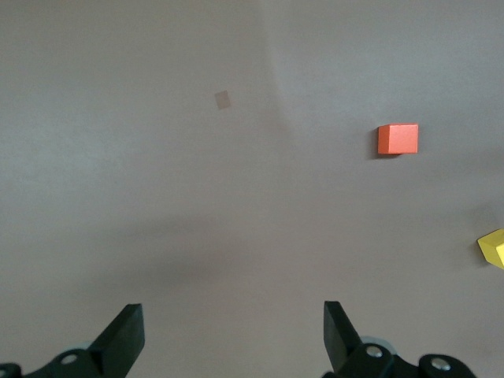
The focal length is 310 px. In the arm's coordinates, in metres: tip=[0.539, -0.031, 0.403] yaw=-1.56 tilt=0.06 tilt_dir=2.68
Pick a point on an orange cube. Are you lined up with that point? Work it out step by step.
Orange cube: at (398, 138)
Going straight down, the gripper lands at: (255, 194)
Error right in the image ≈ 0.239 m
Error up in the image ≈ 0.097 m
Image right, in the arm's axes = (cos(yaw), sin(yaw)) = (cos(-1.56), sin(-1.56)) = (0.011, -1.000)
Image up, in the arm's axes = (-sin(yaw), cos(yaw)) = (1.000, 0.011)
Move = error right × image right + error up × image up = 0.239 × (0.011, -1.000) + 0.097 × (1.000, 0.011) = (0.100, -0.238) m
New position = tip + move = (0.539, -0.031) + (0.100, -0.238) = (0.639, -0.269) m
Length of the move = √(0.100² + (-0.238)²) = 0.258 m
Lined up (within 0.02 m)? 0.258 ≥ 0.02, so no
